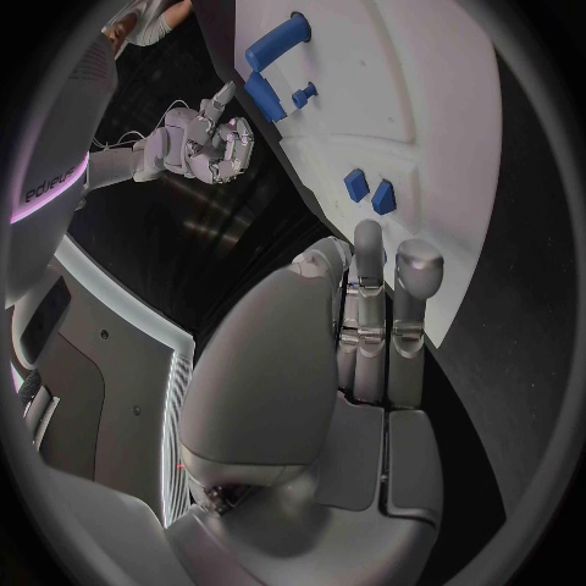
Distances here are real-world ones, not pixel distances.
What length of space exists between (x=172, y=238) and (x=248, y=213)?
1.423 feet

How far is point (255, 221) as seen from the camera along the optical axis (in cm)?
75.5

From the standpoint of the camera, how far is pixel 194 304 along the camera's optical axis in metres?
1.03

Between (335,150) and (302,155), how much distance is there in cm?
12.0

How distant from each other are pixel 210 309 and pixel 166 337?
406 mm

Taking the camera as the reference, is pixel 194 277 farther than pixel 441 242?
Yes

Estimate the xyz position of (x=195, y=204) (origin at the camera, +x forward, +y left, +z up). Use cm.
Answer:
(65.2, 46.2, 33.9)

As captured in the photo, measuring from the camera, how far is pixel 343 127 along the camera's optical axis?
0.361 feet

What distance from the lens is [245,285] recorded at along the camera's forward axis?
94.4 cm

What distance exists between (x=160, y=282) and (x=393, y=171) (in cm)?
123.4

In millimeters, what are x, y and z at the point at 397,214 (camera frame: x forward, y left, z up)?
(120, -87, 55)

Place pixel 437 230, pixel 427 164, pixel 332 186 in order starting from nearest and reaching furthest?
1. pixel 427 164
2. pixel 437 230
3. pixel 332 186

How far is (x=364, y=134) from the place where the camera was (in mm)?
96

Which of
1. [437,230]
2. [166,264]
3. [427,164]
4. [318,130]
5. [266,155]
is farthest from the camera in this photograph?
[166,264]

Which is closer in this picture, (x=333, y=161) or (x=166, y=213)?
(x=333, y=161)

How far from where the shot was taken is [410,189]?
8.9 centimetres

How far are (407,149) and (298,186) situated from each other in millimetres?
575

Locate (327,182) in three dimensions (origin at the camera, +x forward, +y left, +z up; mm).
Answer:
(247, -54, 148)

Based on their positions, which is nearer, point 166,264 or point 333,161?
point 333,161

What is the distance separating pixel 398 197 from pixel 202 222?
2.740 feet

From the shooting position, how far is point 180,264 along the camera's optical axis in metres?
0.82

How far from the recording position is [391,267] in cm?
21.4

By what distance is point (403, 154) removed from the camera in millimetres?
82
